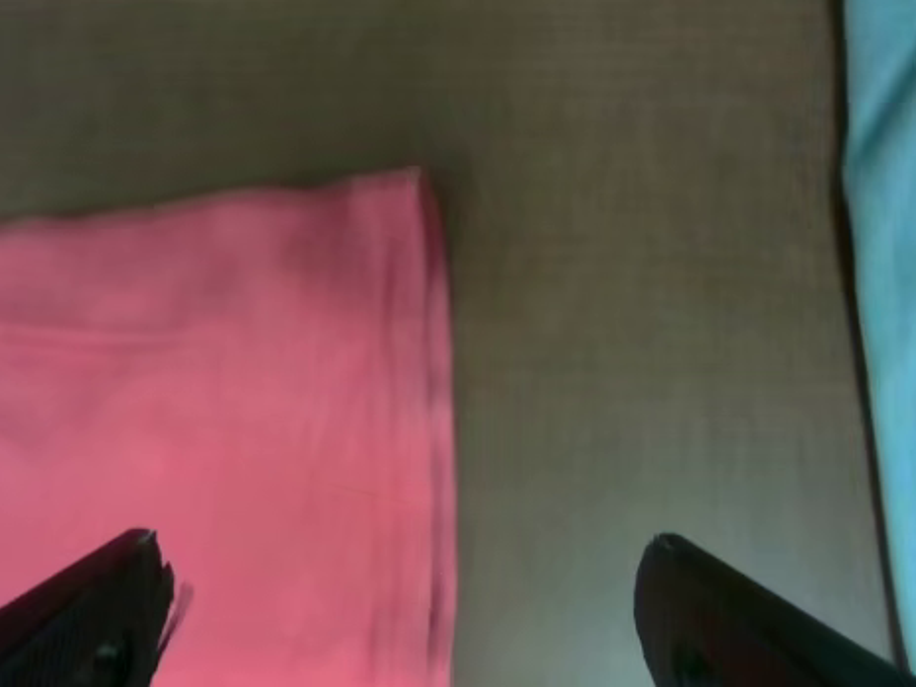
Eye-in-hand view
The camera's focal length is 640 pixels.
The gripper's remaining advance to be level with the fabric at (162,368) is 3.3 in.
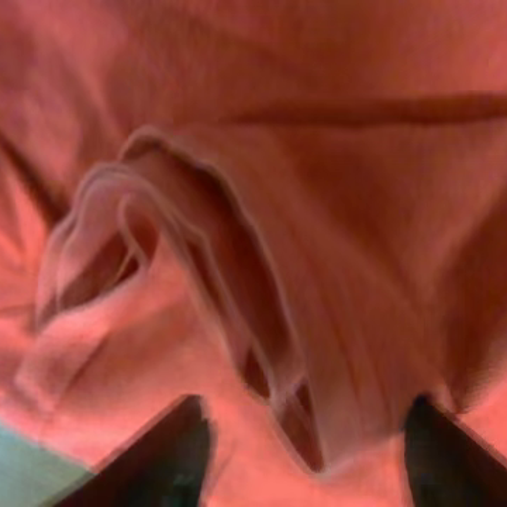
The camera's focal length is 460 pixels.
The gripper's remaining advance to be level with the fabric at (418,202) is 1.2 in.
